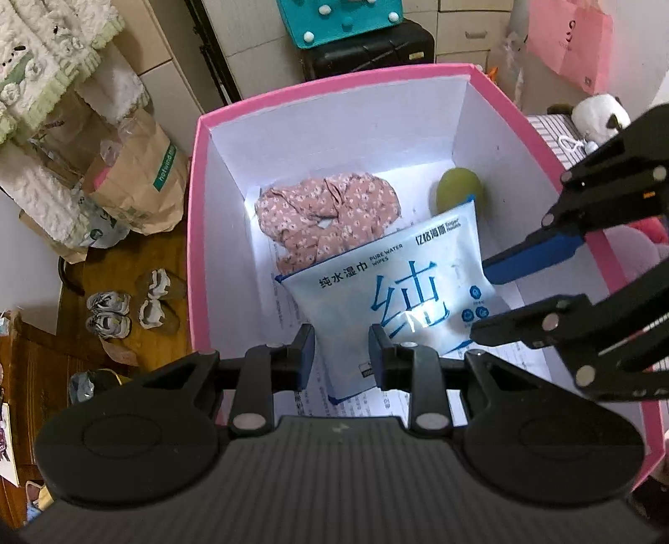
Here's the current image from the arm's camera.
Order the surface at 344,284 and the surface at 129,371 by distance to the camera: which is closest?

Checking the surface at 344,284 against the surface at 129,371, the one with less depth is the surface at 344,284.

Going by depth from the camera, is the wipes pack @ 393,301 the nearer one relative to the surface at 333,234?

yes

Depth reading at the pink box @ 197,234 (cm)?

The pink box @ 197,234 has a depth from the camera of 14.8 cm.

